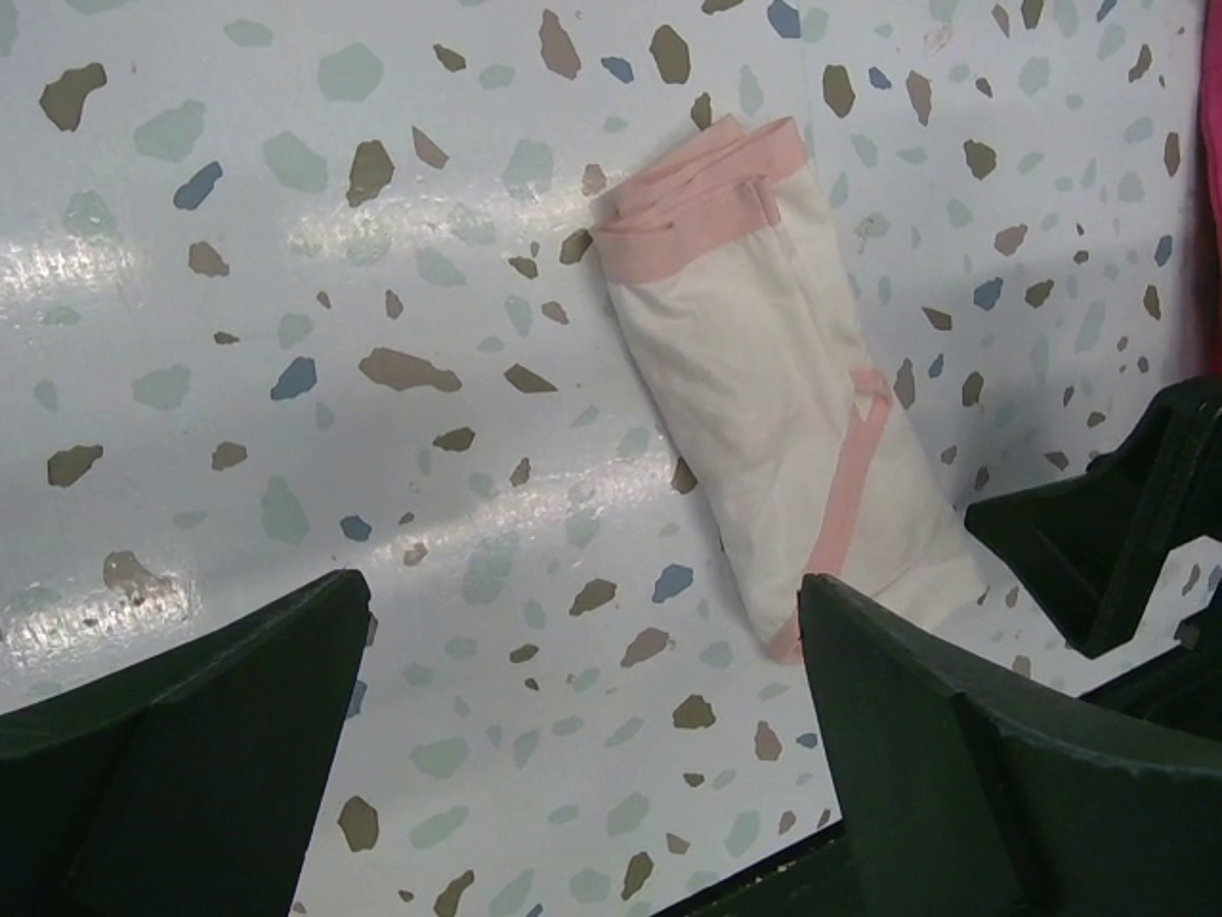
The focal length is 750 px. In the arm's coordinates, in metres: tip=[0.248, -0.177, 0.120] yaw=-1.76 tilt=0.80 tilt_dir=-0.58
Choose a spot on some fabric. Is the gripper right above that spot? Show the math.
Fabric: at (718, 249)
Spot straight below the gripper: (474, 500)
Gap right in the image ≈ 0.083 m
Gap up in the image ≈ 0.085 m
Image right, in the arm's axes = (cos(yaw), sin(yaw)) = (cos(-1.76), sin(-1.76)) = (-0.188, -0.982)
Image up, in the arm's axes = (-sin(yaw), cos(yaw)) = (0.982, -0.188)
Move = gap right × image right + gap up × image up = 0.083 × (-0.188, -0.982) + 0.085 × (0.982, -0.188) = (0.068, -0.097) m
Goal = tip + move = (0.248, -0.177) + (0.068, -0.097) = (0.316, -0.274) m
Distance to move = √(0.068² + (-0.097)²) = 0.118 m
Lined up (within 0.02 m)? 0.118 ≥ 0.02, so no
